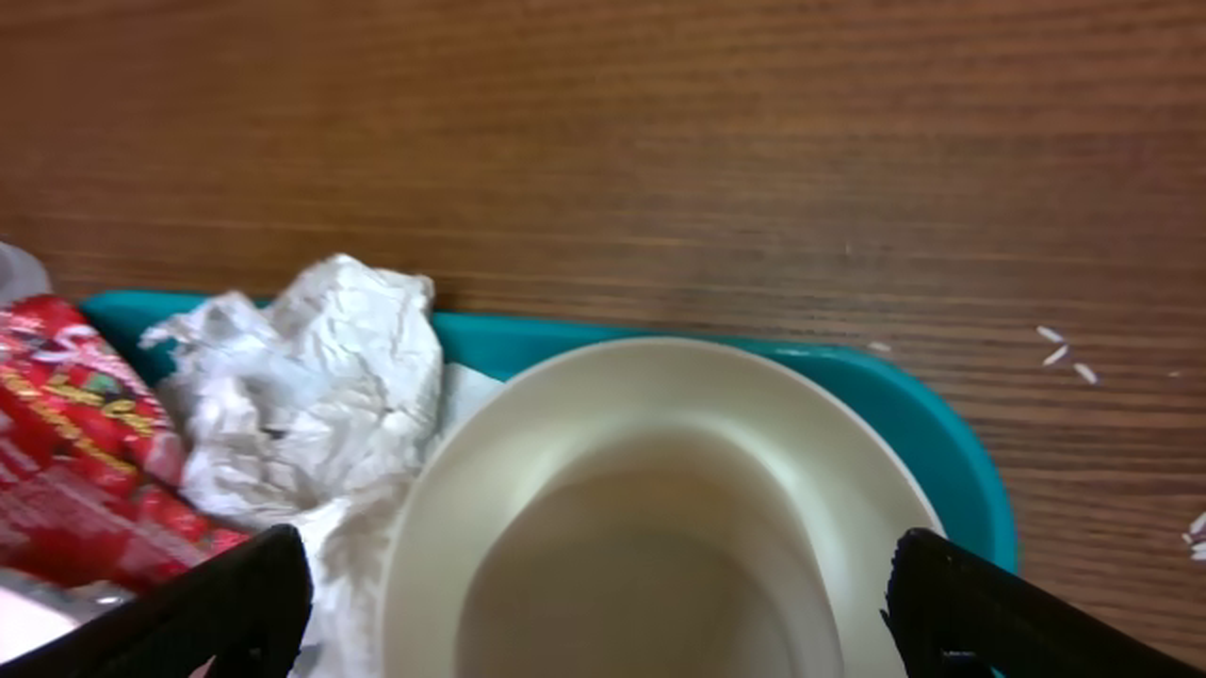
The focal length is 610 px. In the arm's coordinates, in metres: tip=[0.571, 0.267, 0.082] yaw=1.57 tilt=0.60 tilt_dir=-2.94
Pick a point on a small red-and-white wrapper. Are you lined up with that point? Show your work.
Small red-and-white wrapper: pixel (78, 469)
Spot straight below the gripper: (636, 502)
Error right in the picture ≈ -0.151 m
Error up in the picture ≈ 0.009 m
Picture right, in the arm's axes = (cos(yaw), sin(yaw)) = (cos(1.57), sin(1.57)) = (0.001, 1.000)
Picture up, in the arm's axes = (-sin(yaw), cos(yaw)) = (-1.000, 0.001)
Move = error right × picture right + error up × picture up = -0.151 × (0.001, 1.000) + 0.009 × (-1.000, 0.001) = (-0.009, -0.151) m
Goal = tip + move = (0.571, 0.267) + (-0.009, -0.151) = (0.562, 0.116) m
Distance to move = √((-0.009)² + (-0.151)²) = 0.151 m
Lined up (within 0.02 m)? 0.151 ≥ 0.02, so no
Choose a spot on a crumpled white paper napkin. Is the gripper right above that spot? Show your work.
Crumpled white paper napkin: pixel (323, 394)
Spot straight below the gripper: (636, 502)
Error right in the picture ≈ -0.080 m
Error up in the picture ≈ 0.030 m
Picture right, in the arm's axes = (cos(yaw), sin(yaw)) = (cos(1.57), sin(1.57)) = (0.001, 1.000)
Picture up, in the arm's axes = (-sin(yaw), cos(yaw)) = (-1.000, 0.001)
Move = error right × picture right + error up × picture up = -0.080 × (0.001, 1.000) + 0.030 × (-1.000, 0.001) = (-0.030, -0.080) m
Goal = tip + move = (0.571, 0.267) + (-0.030, -0.080) = (0.541, 0.187) m
Distance to move = √((-0.030)² + (-0.080)²) = 0.085 m
Lined up (within 0.02 m)? 0.085 ≥ 0.02, so no
